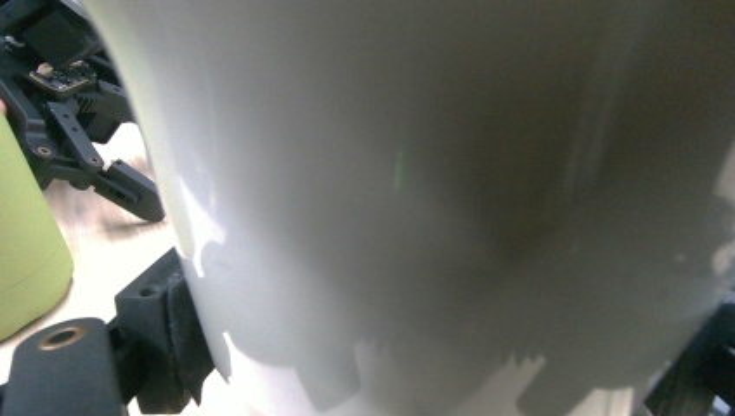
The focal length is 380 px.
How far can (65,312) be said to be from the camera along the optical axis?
6.81 inches

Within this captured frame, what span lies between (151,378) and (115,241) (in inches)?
7.31

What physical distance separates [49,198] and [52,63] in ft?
0.32

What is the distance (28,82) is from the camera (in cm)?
20.0

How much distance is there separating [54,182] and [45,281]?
0.478ft

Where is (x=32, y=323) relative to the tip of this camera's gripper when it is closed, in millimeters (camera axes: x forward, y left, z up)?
(54, 158, -45)

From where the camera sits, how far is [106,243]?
0.711 ft

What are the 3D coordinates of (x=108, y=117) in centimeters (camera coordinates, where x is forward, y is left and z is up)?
(25.9, 17.9, 6.3)

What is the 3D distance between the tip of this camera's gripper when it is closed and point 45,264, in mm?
161

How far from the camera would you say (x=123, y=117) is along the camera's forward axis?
0.873ft

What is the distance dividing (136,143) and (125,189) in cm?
14.5

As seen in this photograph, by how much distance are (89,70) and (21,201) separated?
0.12m

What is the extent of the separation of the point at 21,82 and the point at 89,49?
3.7cm

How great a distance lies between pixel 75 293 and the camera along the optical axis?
0.18 m

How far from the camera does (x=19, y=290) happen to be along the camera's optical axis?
15.6 centimetres

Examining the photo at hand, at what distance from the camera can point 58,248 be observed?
174 millimetres

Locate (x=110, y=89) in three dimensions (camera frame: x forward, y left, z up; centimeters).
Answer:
(24.8, 17.1, 7.9)

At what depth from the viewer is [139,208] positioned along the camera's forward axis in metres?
0.22

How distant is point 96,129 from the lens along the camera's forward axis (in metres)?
0.26

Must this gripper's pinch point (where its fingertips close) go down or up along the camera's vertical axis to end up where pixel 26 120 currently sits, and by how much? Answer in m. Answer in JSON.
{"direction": "up", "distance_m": 0.049}

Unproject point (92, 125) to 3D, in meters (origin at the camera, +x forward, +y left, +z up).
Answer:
(0.255, 0.187, 0.056)
